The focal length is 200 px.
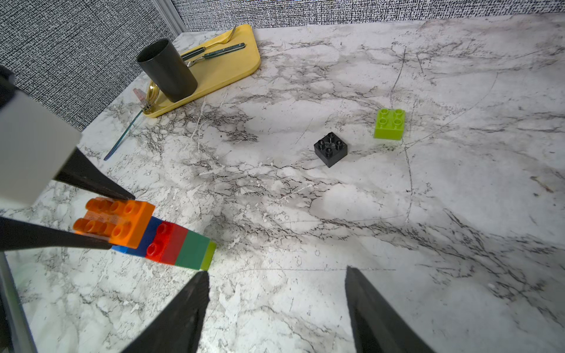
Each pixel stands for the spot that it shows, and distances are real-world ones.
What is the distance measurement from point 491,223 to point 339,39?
0.376 metres

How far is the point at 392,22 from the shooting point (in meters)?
0.383

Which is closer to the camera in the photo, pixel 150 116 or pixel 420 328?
pixel 420 328

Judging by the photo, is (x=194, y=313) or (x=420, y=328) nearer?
(x=194, y=313)

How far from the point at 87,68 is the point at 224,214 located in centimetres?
66.7

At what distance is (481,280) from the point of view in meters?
0.172

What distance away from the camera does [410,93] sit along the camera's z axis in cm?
29.0

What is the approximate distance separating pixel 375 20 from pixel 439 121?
28.0 centimetres

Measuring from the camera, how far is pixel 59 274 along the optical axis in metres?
0.322

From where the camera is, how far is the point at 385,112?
0.262m

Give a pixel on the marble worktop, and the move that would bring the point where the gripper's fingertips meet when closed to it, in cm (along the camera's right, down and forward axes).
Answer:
[306,214], offset (3.8, 0.0, 15.3)

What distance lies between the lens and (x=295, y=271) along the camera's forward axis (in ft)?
0.723

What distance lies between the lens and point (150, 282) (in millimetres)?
266

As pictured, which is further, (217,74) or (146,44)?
(146,44)

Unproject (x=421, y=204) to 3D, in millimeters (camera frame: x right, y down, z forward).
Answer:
(159, 33, 215)

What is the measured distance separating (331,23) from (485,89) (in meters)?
0.336

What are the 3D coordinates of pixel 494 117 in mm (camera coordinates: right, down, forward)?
(263, -60, 237)

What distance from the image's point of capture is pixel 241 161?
1.062 feet
